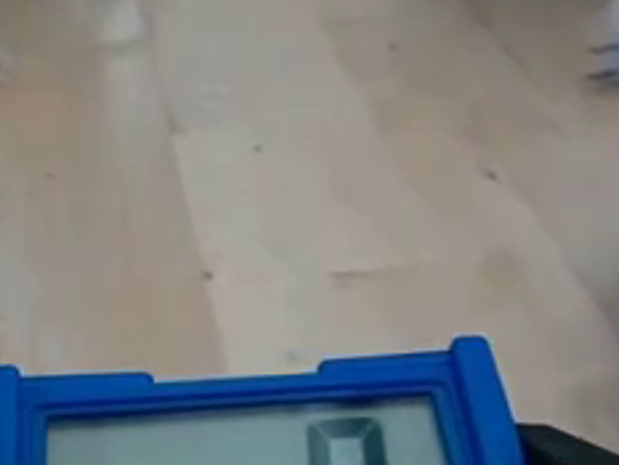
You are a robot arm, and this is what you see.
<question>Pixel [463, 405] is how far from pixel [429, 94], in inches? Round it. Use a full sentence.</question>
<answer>The actual distance between pixel [429, 94] and pixel [463, 405] is close to 14 inches.</answer>
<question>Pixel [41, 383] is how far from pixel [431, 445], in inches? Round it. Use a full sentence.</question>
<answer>The actual distance between pixel [431, 445] and pixel [41, 383] is close to 2 inches.</answer>
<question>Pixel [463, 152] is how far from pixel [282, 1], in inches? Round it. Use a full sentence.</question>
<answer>The actual distance between pixel [282, 1] and pixel [463, 152] is close to 6 inches.</answer>
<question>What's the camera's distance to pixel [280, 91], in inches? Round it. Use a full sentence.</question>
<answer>Relative to the camera, pixel [280, 91] sits at a depth of 17 inches.</answer>
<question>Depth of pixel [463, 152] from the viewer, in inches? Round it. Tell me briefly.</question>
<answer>The photo places pixel [463, 152] at a depth of 16 inches.</answer>
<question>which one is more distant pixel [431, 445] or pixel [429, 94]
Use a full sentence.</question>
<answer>Between pixel [431, 445] and pixel [429, 94], the more distant from the lens is pixel [429, 94].</answer>
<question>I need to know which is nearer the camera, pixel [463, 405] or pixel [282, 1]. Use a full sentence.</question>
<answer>Of the two, pixel [463, 405] and pixel [282, 1], the one nearest the camera is pixel [463, 405].</answer>
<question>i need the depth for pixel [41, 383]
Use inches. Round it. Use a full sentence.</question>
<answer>As far as I can tell, pixel [41, 383] is 4 inches from the camera.</answer>
